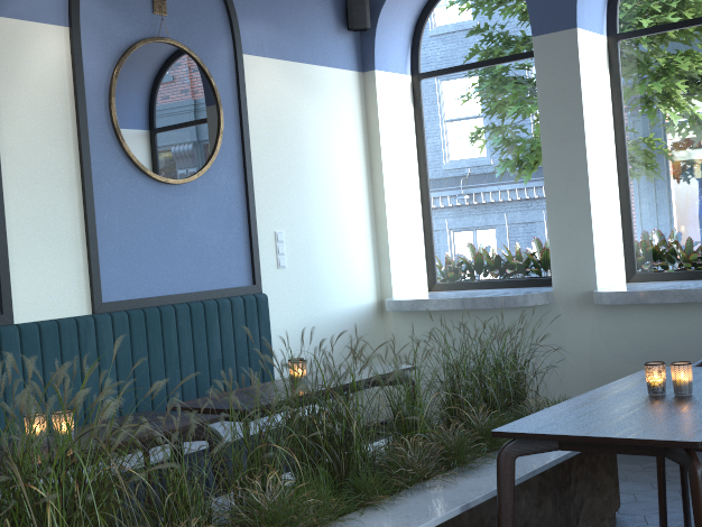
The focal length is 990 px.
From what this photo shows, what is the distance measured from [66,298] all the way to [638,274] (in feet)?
12.2

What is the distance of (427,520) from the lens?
3.29m

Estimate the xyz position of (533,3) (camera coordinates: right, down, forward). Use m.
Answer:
(1.20, -1.71, 6.48)

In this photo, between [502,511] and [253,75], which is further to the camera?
[253,75]

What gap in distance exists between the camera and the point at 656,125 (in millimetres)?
6528

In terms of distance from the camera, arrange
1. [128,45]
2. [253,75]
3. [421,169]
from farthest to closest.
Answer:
[421,169] → [253,75] → [128,45]

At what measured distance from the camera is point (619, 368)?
6.27 meters

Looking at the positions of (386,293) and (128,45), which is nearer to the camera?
(128,45)

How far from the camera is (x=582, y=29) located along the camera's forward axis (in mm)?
6365

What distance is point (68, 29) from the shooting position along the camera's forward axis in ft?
17.4

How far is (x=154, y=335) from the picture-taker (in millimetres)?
5564

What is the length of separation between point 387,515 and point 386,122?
173 inches

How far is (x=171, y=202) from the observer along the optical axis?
5814 mm

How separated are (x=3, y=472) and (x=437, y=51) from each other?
5568mm

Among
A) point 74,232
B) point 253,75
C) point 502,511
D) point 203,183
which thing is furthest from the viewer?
point 253,75

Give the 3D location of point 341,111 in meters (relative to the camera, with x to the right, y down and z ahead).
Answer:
(-0.07, -1.09, 7.13)

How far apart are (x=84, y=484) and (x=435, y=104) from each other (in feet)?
17.1

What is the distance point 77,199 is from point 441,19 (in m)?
3.41

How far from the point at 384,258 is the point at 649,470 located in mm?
2578

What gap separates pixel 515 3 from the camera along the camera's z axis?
23.3ft

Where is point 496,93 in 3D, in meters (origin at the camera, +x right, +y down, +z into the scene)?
(1.07, -1.25, 7.25)

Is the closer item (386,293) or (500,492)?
(500,492)

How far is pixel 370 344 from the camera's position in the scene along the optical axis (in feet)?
23.8
